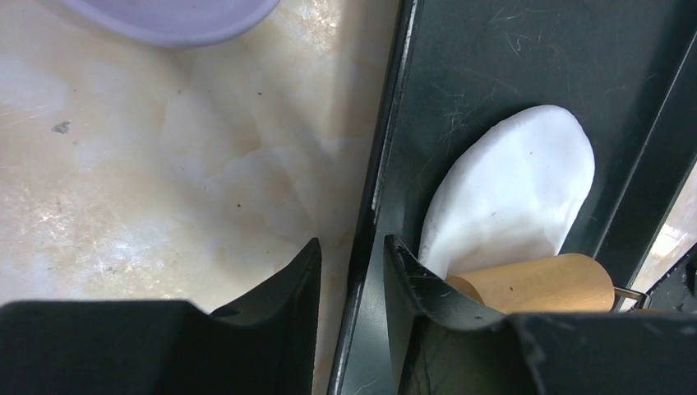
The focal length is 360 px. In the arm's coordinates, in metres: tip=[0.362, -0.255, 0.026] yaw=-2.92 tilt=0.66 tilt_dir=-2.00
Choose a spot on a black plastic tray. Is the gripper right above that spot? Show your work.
Black plastic tray: at (495, 57)
Going straight down, the gripper lands at: (345, 234)
Offset right in the image: about 0.071 m
Offset up in the image: about 0.074 m
Image right, in the arm's axes = (cos(yaw), sin(yaw)) = (cos(-2.92), sin(-2.92)) = (-0.976, -0.220)
Image up, in the arm's axes = (-sin(yaw), cos(yaw)) = (0.220, -0.976)
Move = offset right * image right + offset up * image up = 0.071 * (-0.976, -0.220) + 0.074 * (0.220, -0.976) = (-0.053, -0.088) m
Target = tip + move = (0.362, -0.255) + (-0.053, -0.088) = (0.309, -0.343) m
Length of the move = sqrt((-0.053)^2 + (-0.088)^2) = 0.103 m
Lined up (within 0.02 m)? 0.103 >= 0.02, so no
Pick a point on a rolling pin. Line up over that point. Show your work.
Rolling pin: at (562, 283)
Going straight down, the gripper lands at: (345, 234)
Offset right in the image: about 0.108 m
Offset up in the image: about -0.036 m
Image right, in the arm's axes = (cos(yaw), sin(yaw)) = (cos(-2.92), sin(-2.92)) = (-0.976, -0.220)
Image up, in the arm's axes = (-sin(yaw), cos(yaw)) = (0.220, -0.976)
Move = offset right * image right + offset up * image up = 0.108 * (-0.976, -0.220) + (-0.036) * (0.220, -0.976) = (-0.113, 0.011) m
Target = tip + move = (0.362, -0.255) + (-0.113, 0.011) = (0.249, -0.244) m
Length of the move = sqrt((-0.113)^2 + 0.011^2) = 0.114 m
Lined up to begin with (within 0.02 m)? 0.114 >= 0.02, so no
